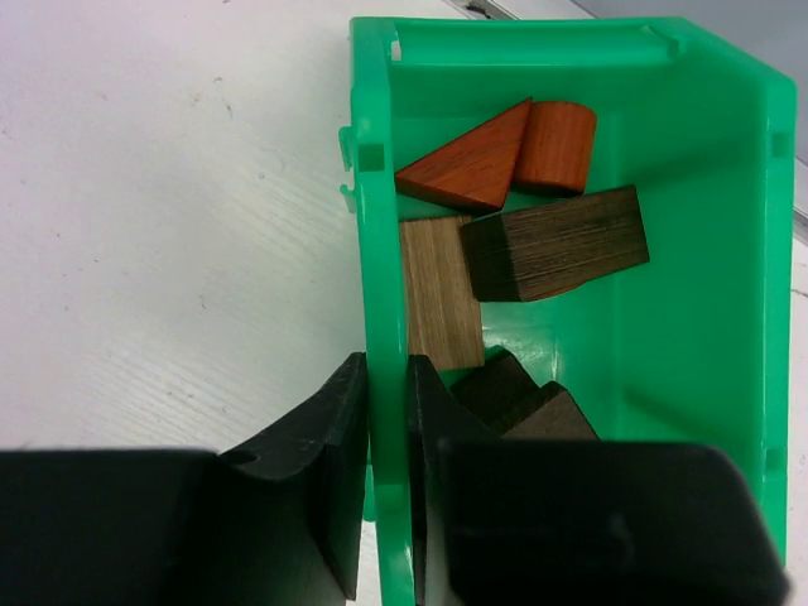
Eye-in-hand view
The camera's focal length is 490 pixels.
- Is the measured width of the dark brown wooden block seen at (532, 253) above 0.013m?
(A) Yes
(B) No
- (A)
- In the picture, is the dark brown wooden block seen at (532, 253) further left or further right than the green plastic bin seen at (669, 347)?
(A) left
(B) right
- (A)
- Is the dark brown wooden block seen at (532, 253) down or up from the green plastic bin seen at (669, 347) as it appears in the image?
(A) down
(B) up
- (B)
